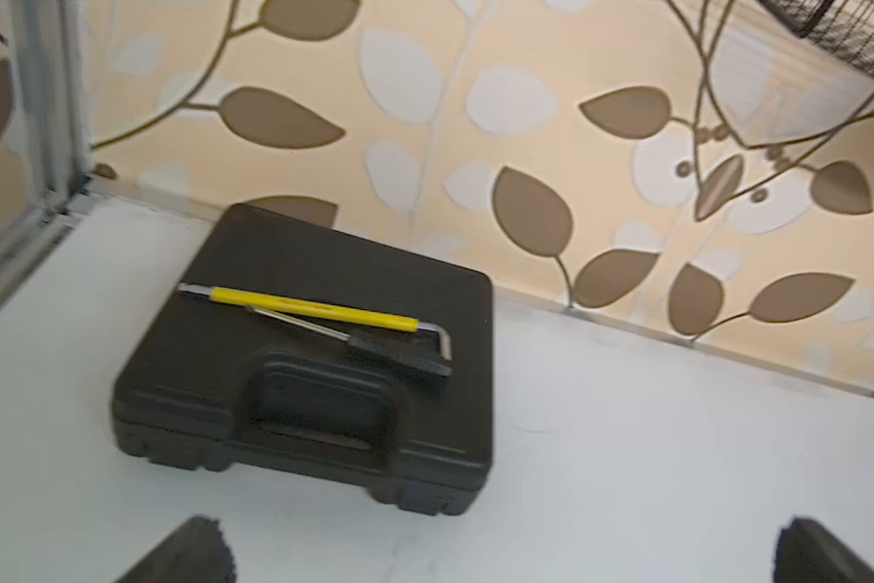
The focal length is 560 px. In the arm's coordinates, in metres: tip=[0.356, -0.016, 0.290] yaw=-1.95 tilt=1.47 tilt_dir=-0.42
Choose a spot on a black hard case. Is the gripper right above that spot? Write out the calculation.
Black hard case: pixel (310, 371)
Spot straight below the gripper: below the picture
Error right in the picture ≈ -0.054 m
Error up in the picture ≈ 0.210 m
Picture right, in the arm's axes = (cos(yaw), sin(yaw)) = (cos(-1.95), sin(-1.95)) = (-0.370, -0.929)
Picture up, in the arm's axes = (-sin(yaw), cos(yaw)) = (0.929, -0.370)
Move = error right * picture right + error up * picture up = -0.054 * (-0.370, -0.929) + 0.210 * (0.929, -0.370) = (0.215, -0.028) m
New position = tip + move = (0.356, -0.016) + (0.215, -0.028) = (0.571, -0.044) m
Distance to move = sqrt(0.215^2 + (-0.028)^2) = 0.217 m
Lined up (within 0.02 m)? 0.217 >= 0.02, so no
